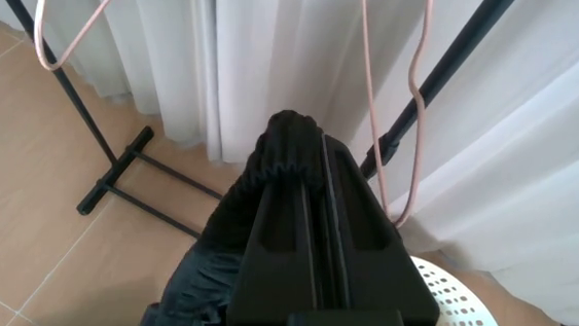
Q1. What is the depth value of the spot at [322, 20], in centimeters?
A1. The spot at [322, 20] sits about 65.3 centimeters away.

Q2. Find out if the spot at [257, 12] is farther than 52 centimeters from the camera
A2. Yes

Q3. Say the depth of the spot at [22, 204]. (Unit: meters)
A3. That's 1.154 meters.

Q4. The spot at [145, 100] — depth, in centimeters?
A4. 127.4 centimeters, roughly.

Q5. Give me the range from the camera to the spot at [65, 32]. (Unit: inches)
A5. Its depth is about 43.8 inches.

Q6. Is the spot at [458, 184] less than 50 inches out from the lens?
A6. Yes

